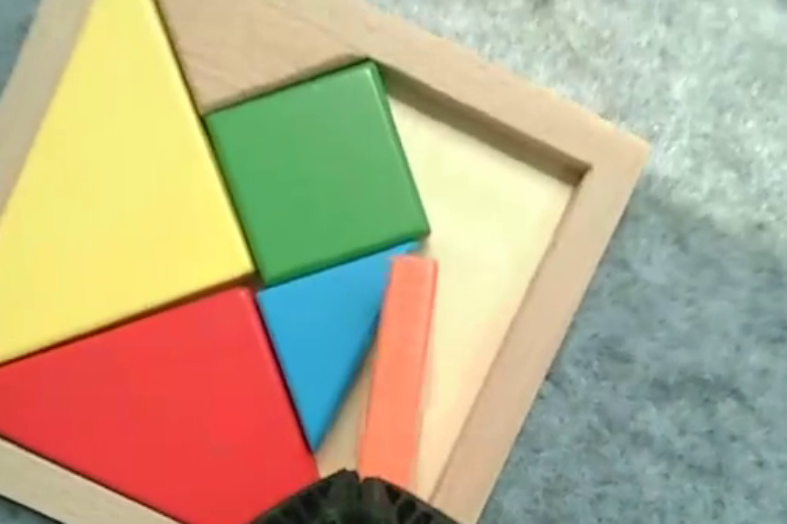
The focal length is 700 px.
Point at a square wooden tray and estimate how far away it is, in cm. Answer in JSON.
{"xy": [526, 179], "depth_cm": 14.8}
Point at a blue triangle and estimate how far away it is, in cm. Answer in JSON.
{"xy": [319, 316], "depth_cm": 14.0}
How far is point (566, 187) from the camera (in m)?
0.148
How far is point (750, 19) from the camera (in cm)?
15.0
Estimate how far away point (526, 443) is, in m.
0.153
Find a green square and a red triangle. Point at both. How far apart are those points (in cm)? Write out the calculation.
Green square: pixel (308, 153), depth ~ 13.8 cm
Red triangle: pixel (164, 406), depth ~ 14.1 cm
Offset across the image ~ 5.8 cm
Depth offset = 14.1 - 13.8 = 0.3 cm
Distance = sqrt(offset across the image**2 + depth offset**2) = sqrt(5.8**2 + 0.3**2) = 5.8 cm
